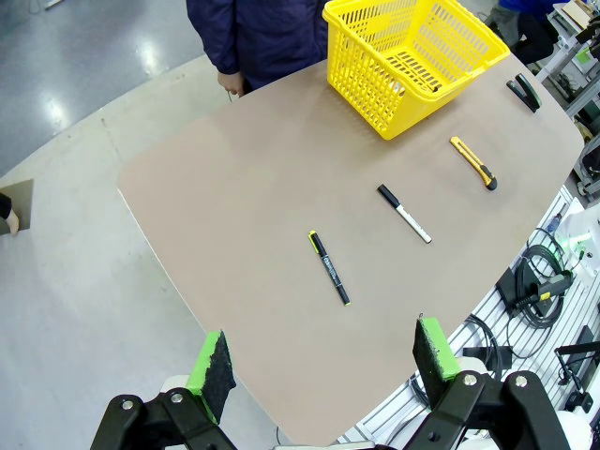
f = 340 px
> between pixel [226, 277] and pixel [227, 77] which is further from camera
Pixel [227, 77].
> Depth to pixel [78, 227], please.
135.5 cm.
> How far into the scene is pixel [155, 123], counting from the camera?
159.4 cm.
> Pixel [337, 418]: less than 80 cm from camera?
Yes.
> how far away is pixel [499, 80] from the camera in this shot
79.4 cm.
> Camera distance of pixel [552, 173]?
70.9 cm.
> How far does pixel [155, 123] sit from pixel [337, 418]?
161.7 cm.
